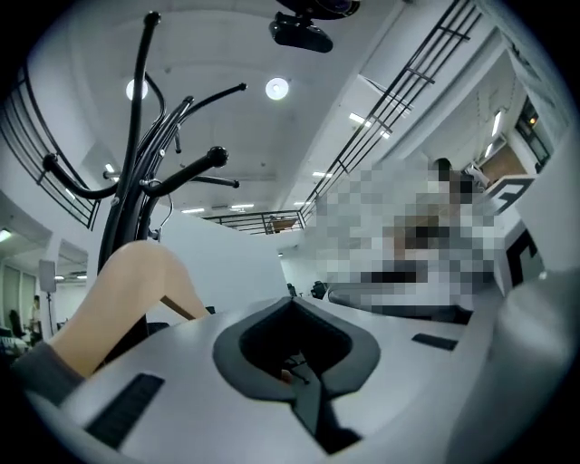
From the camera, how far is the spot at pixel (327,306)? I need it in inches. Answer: Somewhere near 3.4 in.
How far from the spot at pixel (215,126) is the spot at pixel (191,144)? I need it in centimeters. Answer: ~96.3 cm
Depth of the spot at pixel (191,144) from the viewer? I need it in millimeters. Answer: The camera is 3357 mm from the spot at pixel (191,144).
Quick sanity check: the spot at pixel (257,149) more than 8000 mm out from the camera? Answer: No.
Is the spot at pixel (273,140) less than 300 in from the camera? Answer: Yes.
